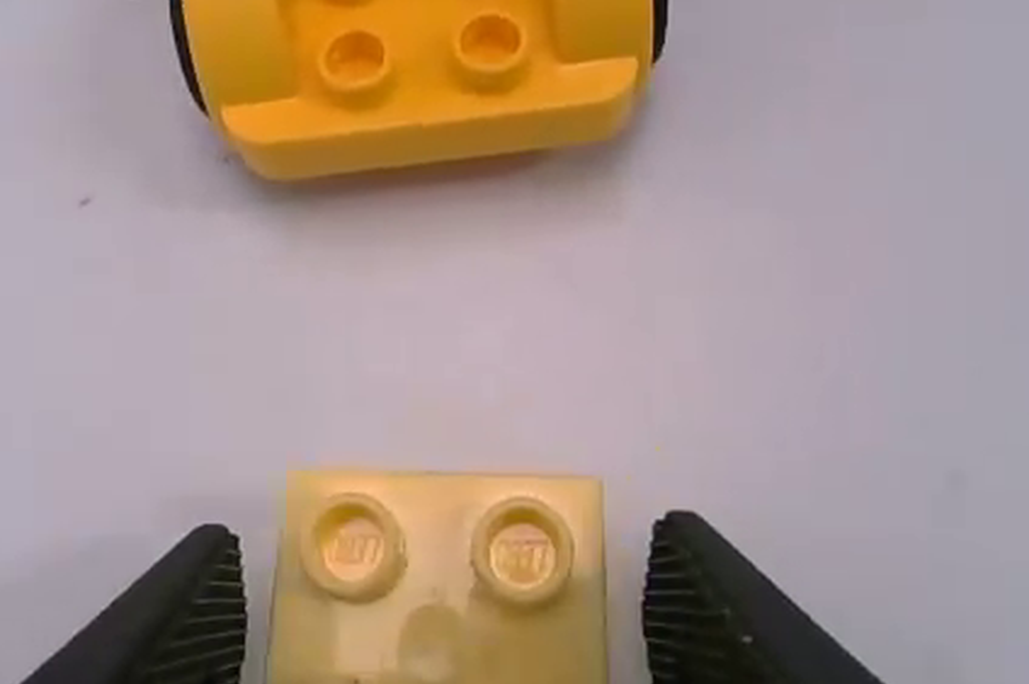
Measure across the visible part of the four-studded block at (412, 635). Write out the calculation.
Actual size: about 3.0 cm
Opposite edges: (270, 635), (605, 635)
Size in pixels = 605 - 270 = 335 px
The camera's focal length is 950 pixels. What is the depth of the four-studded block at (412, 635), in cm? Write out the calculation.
Distance from the camera = focal length * actual size / size in pixels = 950 * 3.0 / 335 = 8.5 cm
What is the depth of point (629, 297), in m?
0.120
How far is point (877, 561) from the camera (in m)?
0.104
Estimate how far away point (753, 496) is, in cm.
10.8
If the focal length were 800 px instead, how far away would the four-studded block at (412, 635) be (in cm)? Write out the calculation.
Distance from the camera = focal length * actual size / size in pixels = 800 * 3.0 / 335 = 7.2 cm
